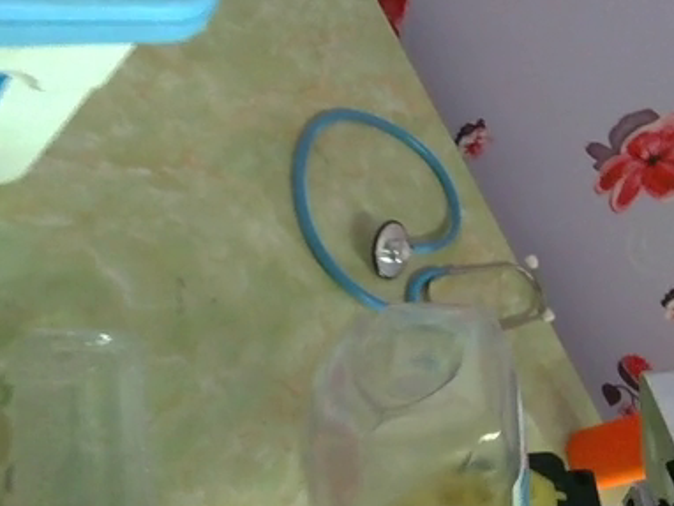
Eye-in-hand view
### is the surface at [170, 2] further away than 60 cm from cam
No.

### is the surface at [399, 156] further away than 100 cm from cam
No.

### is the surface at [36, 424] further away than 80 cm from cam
No.

